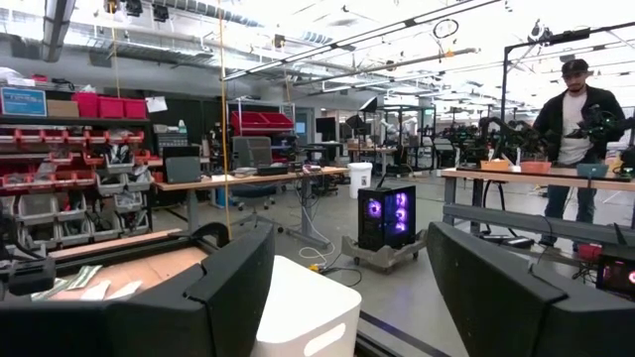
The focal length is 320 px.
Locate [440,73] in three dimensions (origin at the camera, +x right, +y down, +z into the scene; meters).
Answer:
(1.860, -1.620, 4.897)

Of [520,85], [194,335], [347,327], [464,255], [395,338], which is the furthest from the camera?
[520,85]

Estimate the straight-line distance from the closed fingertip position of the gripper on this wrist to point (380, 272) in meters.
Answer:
2.392

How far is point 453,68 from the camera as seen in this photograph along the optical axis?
4.813m

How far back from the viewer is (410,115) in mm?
4878

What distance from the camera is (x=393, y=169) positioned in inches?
187.94

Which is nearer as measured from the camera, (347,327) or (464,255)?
(464,255)

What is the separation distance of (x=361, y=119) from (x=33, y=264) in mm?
4583

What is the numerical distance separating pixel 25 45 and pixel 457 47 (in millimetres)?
5736

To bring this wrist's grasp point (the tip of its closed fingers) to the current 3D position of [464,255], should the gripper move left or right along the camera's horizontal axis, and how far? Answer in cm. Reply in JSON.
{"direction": "right", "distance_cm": 2.7}

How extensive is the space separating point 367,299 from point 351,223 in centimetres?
155.2

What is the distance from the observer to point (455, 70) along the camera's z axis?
15.863 feet

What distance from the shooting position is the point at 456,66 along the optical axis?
4.852 meters

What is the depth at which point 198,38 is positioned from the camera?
4223mm

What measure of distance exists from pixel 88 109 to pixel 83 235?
26.05 inches

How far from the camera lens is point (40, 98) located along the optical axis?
155.1 centimetres

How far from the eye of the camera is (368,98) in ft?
17.328

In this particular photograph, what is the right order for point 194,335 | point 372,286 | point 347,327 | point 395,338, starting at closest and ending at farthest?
point 194,335 < point 347,327 < point 395,338 < point 372,286

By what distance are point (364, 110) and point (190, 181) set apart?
10.748 ft

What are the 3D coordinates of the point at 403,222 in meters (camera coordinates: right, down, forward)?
(0.651, 0.330, 2.469)

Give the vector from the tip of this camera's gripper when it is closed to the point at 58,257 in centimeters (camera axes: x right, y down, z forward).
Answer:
(-54.1, 14.0, 53.8)

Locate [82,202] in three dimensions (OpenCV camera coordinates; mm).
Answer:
(-1200, 118, 1620)

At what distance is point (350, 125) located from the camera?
4713 millimetres

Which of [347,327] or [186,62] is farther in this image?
[186,62]

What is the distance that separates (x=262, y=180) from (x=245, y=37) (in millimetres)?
3163

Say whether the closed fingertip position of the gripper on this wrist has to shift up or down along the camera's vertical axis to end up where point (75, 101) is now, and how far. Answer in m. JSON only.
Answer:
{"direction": "up", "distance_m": 0.428}

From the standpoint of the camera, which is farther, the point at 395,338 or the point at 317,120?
the point at 317,120
